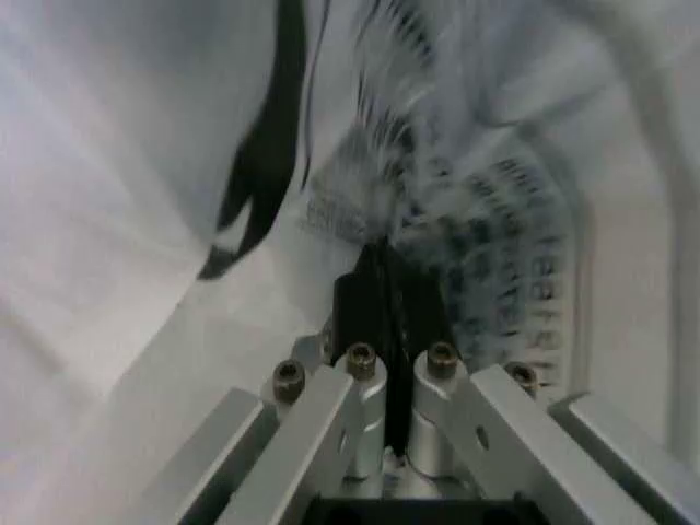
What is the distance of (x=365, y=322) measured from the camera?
109 millimetres

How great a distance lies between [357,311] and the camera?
0.11m

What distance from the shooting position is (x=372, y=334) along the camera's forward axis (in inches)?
4.13

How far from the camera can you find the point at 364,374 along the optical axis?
9.1 cm

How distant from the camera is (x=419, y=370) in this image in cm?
9.3
